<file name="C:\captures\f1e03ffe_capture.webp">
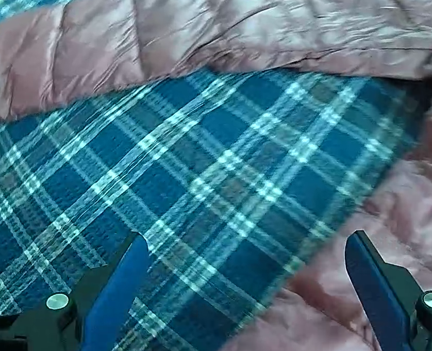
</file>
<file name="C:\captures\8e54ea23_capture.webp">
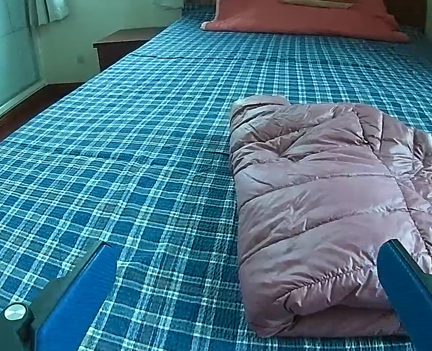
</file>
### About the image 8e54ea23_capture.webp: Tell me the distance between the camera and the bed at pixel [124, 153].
53.3 cm

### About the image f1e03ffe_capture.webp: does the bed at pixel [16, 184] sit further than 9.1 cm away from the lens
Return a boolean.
true

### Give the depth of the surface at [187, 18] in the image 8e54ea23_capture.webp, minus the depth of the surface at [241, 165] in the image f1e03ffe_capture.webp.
146.8 cm

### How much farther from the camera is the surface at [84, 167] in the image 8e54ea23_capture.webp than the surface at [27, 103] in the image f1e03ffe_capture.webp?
30.8 cm

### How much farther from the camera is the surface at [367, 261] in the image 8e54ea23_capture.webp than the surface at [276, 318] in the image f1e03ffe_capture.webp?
9.4 cm

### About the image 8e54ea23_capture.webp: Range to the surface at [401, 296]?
8.8 cm

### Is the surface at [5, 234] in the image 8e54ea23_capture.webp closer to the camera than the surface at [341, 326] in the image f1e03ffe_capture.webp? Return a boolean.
false

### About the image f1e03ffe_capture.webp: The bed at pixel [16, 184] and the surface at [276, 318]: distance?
16.5 cm

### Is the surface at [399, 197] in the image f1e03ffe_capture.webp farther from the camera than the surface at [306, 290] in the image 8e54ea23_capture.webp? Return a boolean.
false

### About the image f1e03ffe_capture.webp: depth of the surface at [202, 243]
16.1 cm

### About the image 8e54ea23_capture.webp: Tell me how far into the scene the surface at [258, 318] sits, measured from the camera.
25.0 cm

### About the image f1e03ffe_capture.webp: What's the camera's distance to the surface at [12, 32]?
20.6 cm

